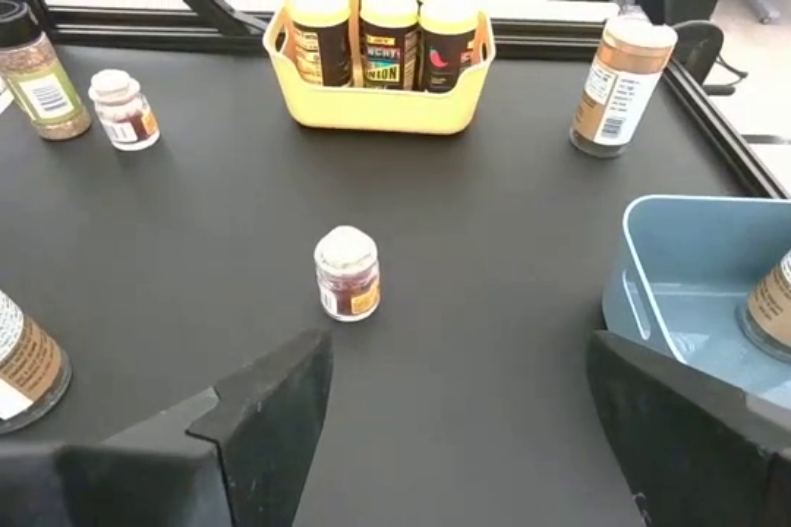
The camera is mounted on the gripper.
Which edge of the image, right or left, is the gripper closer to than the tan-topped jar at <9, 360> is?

right

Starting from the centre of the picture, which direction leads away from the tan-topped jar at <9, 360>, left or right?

right

